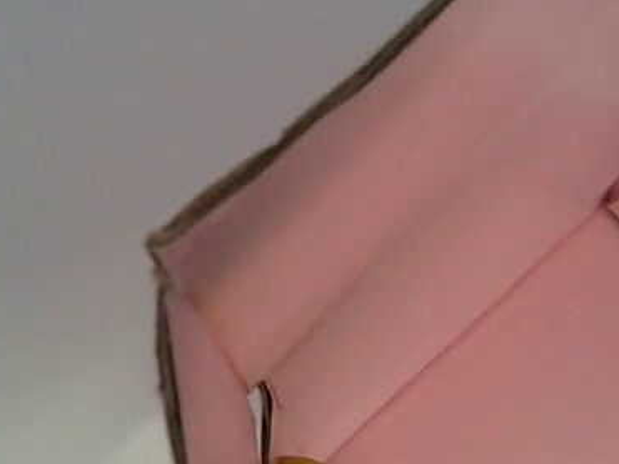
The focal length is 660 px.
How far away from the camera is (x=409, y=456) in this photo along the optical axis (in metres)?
0.21

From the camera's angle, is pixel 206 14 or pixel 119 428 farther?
pixel 206 14

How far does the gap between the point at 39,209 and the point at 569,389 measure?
19.4cm

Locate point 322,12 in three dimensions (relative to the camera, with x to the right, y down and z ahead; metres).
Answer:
(0.005, -0.083, 0.252)

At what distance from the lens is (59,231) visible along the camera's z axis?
22.7 centimetres

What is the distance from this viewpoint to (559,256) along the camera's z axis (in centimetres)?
23.3

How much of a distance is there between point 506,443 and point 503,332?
0.04 meters

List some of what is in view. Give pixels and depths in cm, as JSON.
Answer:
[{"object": "paper box", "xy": [524, 353], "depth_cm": 22.6}]

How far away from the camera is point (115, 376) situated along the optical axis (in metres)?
0.22

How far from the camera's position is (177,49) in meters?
0.24

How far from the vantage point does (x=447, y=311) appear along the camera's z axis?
18.9cm

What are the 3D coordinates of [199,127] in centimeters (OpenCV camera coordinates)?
(-4.0, -3.8, 23.9)

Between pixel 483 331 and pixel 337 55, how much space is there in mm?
113

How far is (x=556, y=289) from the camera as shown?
9.10 inches

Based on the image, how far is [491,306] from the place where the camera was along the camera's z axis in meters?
0.23
